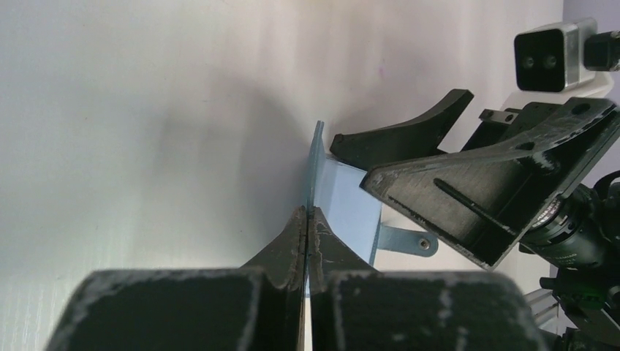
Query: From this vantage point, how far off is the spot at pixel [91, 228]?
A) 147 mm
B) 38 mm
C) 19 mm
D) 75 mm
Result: A
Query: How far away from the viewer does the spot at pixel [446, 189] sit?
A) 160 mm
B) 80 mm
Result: A
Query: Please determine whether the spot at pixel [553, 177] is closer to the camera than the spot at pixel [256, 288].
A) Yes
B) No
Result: B
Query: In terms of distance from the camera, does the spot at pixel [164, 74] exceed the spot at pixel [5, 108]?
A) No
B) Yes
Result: B
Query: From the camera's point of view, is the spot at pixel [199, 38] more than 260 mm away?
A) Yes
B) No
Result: B
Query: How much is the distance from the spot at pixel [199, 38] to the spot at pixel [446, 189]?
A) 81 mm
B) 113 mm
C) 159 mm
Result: C
